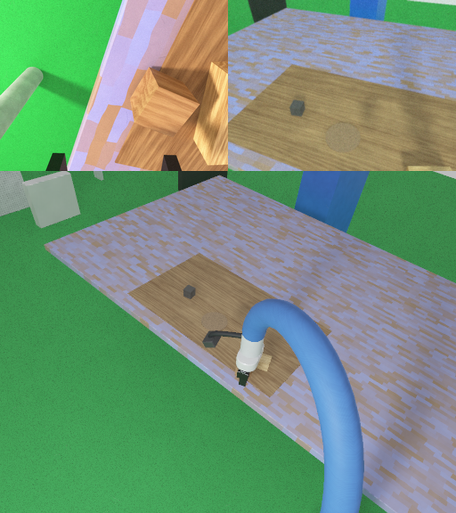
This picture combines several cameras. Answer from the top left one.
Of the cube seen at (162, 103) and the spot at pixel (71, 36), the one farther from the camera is the spot at pixel (71, 36).
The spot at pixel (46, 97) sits 98.5 centimetres from the camera.
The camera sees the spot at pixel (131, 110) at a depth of 19.3 centimetres.
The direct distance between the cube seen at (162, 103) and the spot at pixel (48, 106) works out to 96.0 centimetres.
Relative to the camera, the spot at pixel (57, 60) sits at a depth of 89.0 centimetres.
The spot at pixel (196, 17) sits 14.9 centimetres from the camera.
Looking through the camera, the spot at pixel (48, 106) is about 101.2 centimetres away.
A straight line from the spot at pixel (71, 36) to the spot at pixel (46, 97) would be 35.9 centimetres long.
